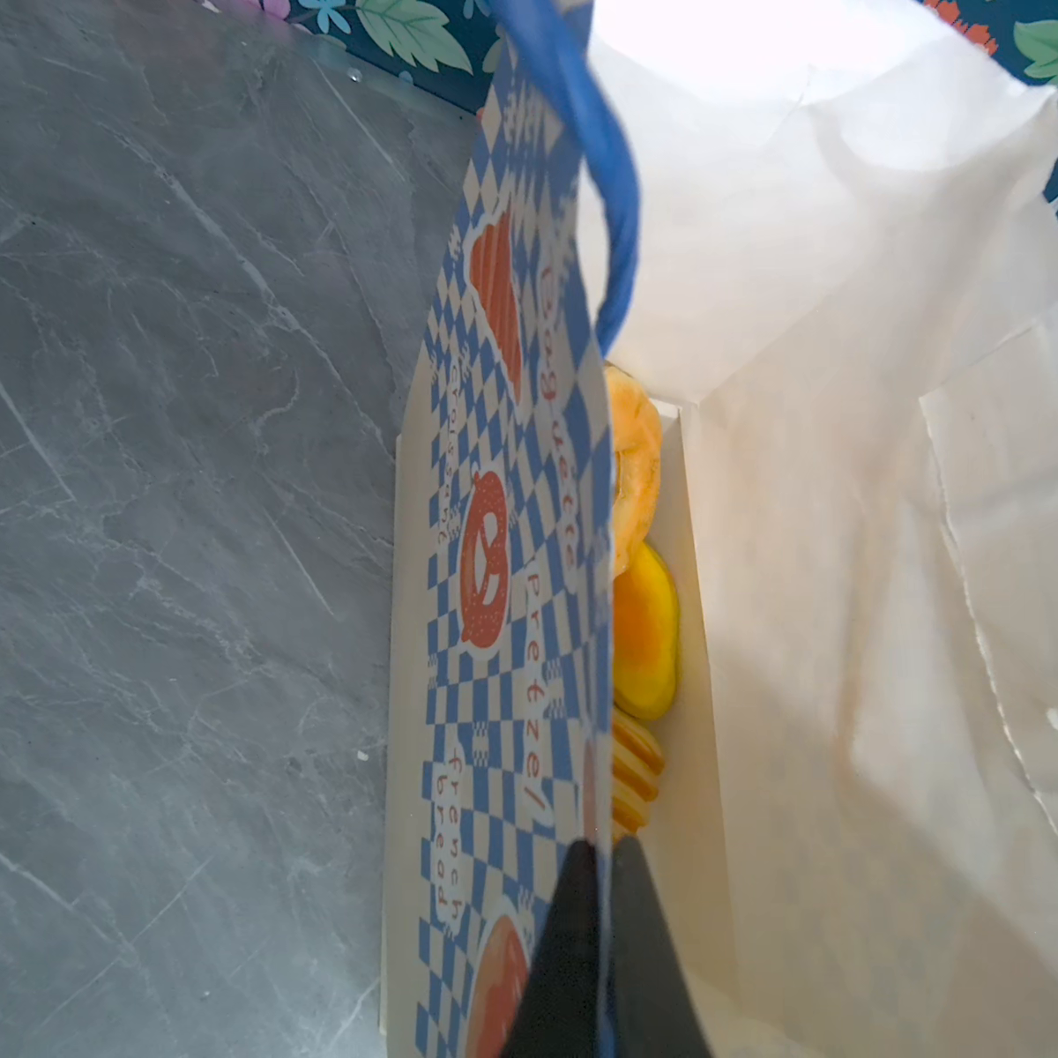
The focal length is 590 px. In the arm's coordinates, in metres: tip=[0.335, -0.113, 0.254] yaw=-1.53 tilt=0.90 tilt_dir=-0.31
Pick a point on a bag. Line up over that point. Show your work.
Bag: at (952, 394)
Where the gripper would land: (421, 804)
Offset right in the image: about 0.124 m
Offset up in the image: about 0.120 m
Image right, in the arm's axes = (cos(yaw), sin(yaw)) = (cos(-1.53), sin(-1.53)) = (0.041, -0.999)
Image up, in the arm's axes = (-sin(yaw), cos(yaw)) = (0.999, 0.041)
Move = offset right * image right + offset up * image up = 0.124 * (0.041, -0.999) + 0.120 * (0.999, 0.041) = (0.125, -0.119) m
Goal = tip + move = (0.335, -0.113) + (0.125, -0.119) = (0.460, -0.232) m
Length of the move = sqrt(0.125^2 + (-0.119)^2) = 0.173 m
Lined up before moving (within 0.02 m)? 0.173 >= 0.02, so no
